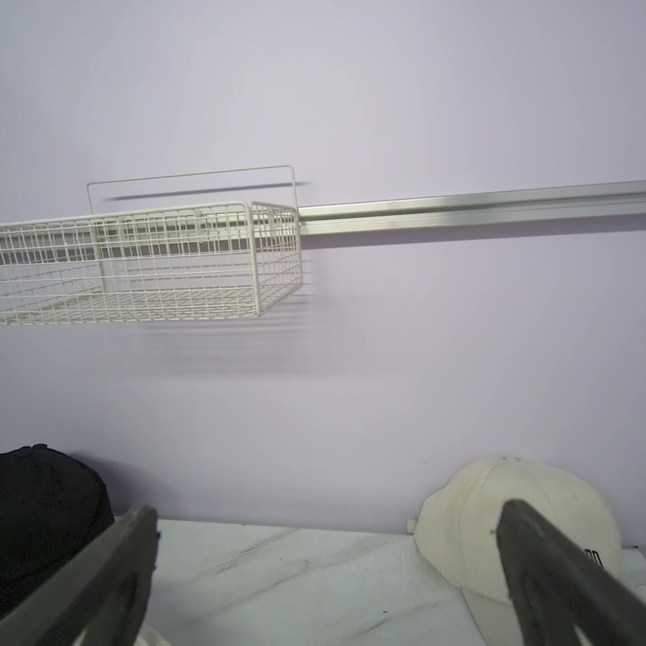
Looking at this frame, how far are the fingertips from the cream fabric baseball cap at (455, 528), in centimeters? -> 40.1 cm
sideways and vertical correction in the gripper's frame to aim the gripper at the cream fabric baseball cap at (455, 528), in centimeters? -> 14.9 cm right, 30.6 cm down
